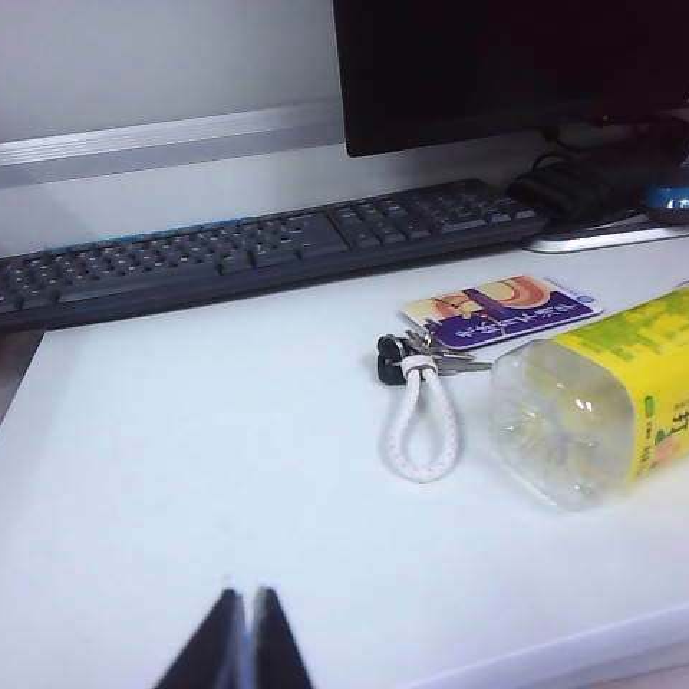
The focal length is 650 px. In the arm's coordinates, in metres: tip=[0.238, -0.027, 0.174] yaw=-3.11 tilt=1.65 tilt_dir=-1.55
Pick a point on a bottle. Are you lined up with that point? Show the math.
Bottle: at (599, 402)
Where the gripper would land, going straight down: below the image
Gap right in the image ≈ 0.103 m
Gap up in the image ≈ 0.134 m
Image right, in the arm's axes = (cos(yaw), sin(yaw)) = (cos(-3.11), sin(-3.11)) = (-1.000, -0.032)
Image up, in the arm's axes = (-sin(yaw), cos(yaw)) = (0.032, -1.000)
Move = gap right × image right + gap up × image up = 0.103 × (-1.000, -0.032) + 0.134 × (0.032, -1.000) = (-0.099, -0.137) m
Goal = tip + move = (0.238, -0.027) + (-0.099, -0.137) = (0.139, -0.164) m
Distance to move = √((-0.099)² + (-0.137)²) = 0.169 m
Lined up (within 0.02 m)? 0.169 ≥ 0.02, so no
